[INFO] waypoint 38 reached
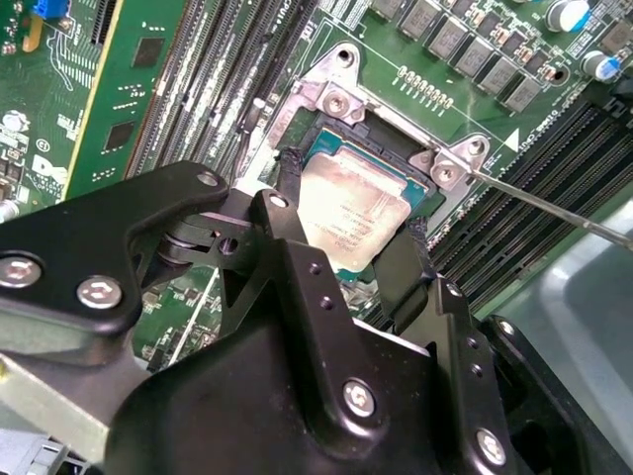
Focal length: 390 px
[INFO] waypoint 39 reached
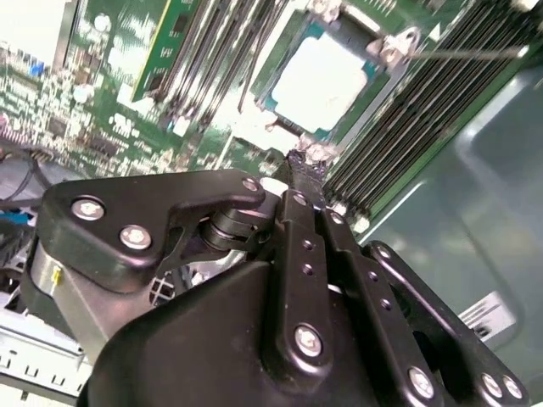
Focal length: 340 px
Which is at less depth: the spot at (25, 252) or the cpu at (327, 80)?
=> the cpu at (327, 80)
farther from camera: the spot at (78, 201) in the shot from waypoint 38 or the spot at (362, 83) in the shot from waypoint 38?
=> the spot at (362, 83) in the shot from waypoint 38
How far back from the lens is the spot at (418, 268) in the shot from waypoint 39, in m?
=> 0.188 metres
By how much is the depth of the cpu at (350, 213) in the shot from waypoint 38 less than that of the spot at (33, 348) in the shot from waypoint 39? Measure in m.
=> 0.078 metres
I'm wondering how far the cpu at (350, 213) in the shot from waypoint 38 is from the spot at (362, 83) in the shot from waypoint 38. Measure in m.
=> 0.045 metres
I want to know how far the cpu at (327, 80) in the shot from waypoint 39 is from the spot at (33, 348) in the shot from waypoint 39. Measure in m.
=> 0.256 metres
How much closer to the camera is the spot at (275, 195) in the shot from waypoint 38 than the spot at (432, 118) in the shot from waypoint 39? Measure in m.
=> 0.089 metres
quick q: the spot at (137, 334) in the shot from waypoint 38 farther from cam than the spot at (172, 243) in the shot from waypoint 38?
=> yes
